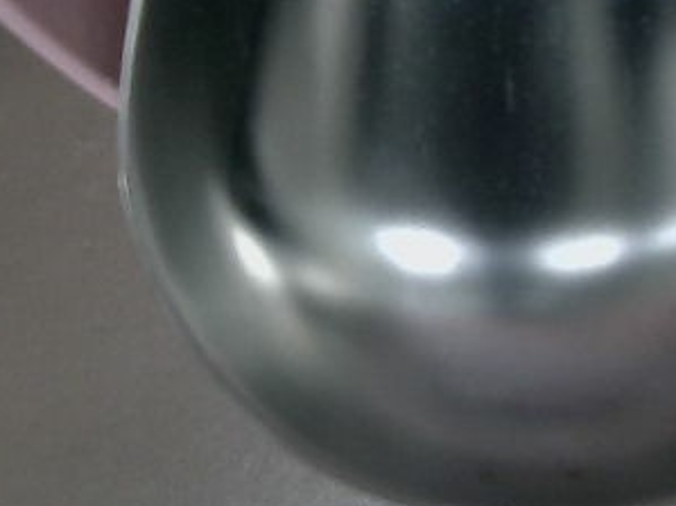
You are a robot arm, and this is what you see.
Measured in 3D, the distance from the point at (604,333) to the point at (141,59) is 0.064 m.
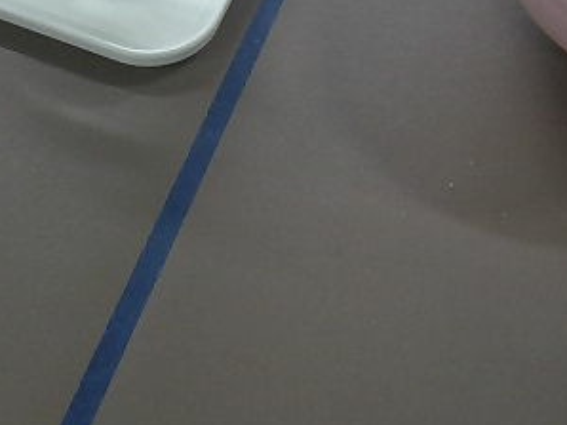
Measured in 3D, the distance from the point at (299,338) to the point at (320,296) is 0.019 m.
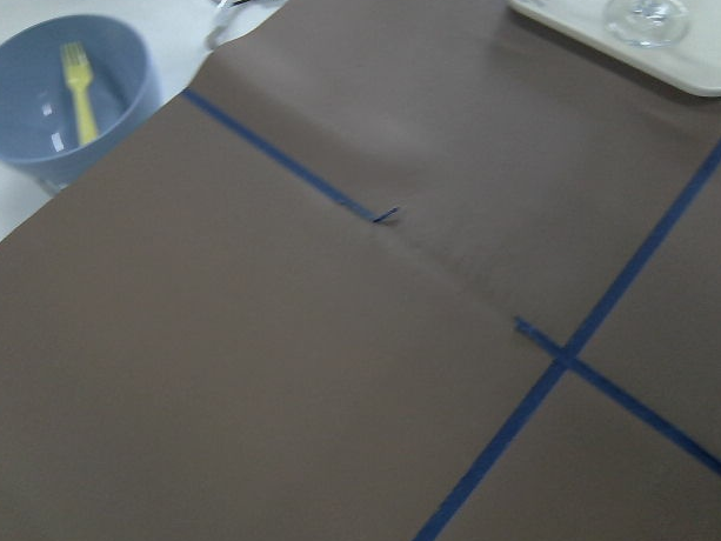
Measured in 3D, the distance from the point at (214,403) to the point at (234,132) is 0.236 m.
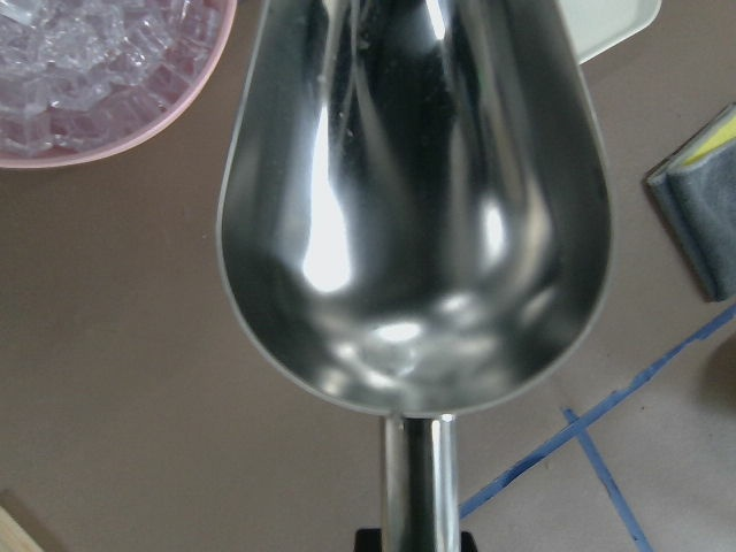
Measured in 3D, the distance from the point at (68,511) to the point at (41,37) is 0.279 m.
